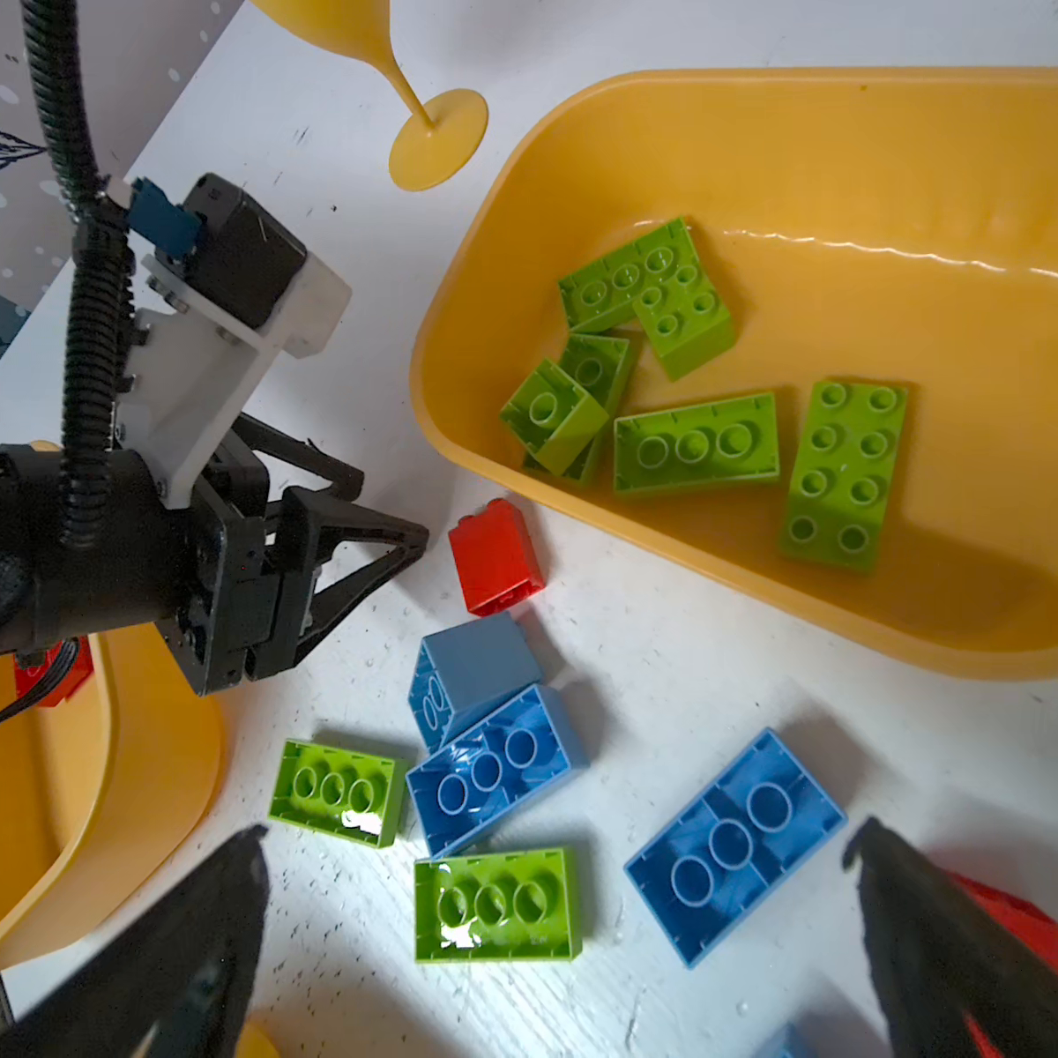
Looking at this picture, how long is the blue brick at 763,817?
[A] 0.06 metres [B] 0.12 metres
Answer: A
Determine the physical width of the red lego at 499,570. I need it in meters. A rough figure will do.
Answer: 0.03 metres.
Calculate the distance from the red lego at 499,570 to the blue brick at 763,817.
[A] 0.03 metres [B] 0.13 metres [C] 0.08 metres [D] 0.05 metres
Answer: B
Tell me the distance from the viewpoint to the red lego at 499,570.
[A] 0.25 metres [B] 0.17 metres
Answer: A
I'd like to know the distance between the blue lego at 475,666 and the green lego at 493,905.
[A] 0.04 metres [B] 0.08 metres
Answer: B
